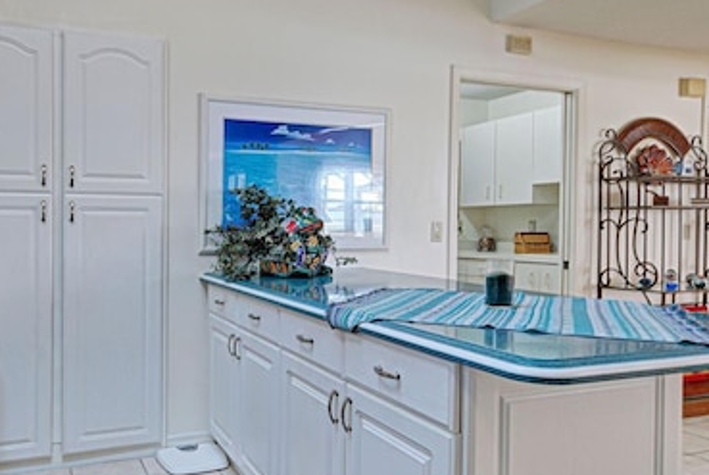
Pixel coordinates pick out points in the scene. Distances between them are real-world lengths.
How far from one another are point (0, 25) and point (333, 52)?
166cm

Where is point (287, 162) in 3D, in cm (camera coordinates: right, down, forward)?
(-36, -40, 381)

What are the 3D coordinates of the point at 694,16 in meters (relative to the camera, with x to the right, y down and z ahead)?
(1.97, -1.28, 4.23)

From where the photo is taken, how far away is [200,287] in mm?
3592

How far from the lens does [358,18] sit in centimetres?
401

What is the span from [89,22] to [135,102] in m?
0.42

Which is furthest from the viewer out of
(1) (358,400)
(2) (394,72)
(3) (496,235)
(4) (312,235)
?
(3) (496,235)

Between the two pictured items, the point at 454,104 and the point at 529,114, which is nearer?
the point at 454,104

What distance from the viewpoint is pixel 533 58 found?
4531 millimetres

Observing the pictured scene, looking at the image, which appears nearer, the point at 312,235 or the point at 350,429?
the point at 350,429

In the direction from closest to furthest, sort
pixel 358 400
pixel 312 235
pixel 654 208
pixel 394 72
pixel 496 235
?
1. pixel 358 400
2. pixel 312 235
3. pixel 394 72
4. pixel 654 208
5. pixel 496 235

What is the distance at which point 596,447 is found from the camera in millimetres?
1564

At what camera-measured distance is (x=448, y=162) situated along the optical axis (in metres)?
4.27

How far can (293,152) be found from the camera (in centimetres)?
382

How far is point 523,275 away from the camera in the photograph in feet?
17.6

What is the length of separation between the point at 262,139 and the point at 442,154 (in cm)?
113

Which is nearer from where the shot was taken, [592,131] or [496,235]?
[592,131]

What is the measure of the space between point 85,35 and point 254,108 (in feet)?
2.89

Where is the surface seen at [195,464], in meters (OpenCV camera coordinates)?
(-0.75, 1.06, 3.26)

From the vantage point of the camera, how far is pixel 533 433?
1.50 metres

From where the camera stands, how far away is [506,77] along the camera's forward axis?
4.41 meters

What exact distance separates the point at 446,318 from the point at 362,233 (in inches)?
89.7

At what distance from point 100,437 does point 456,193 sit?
7.95ft
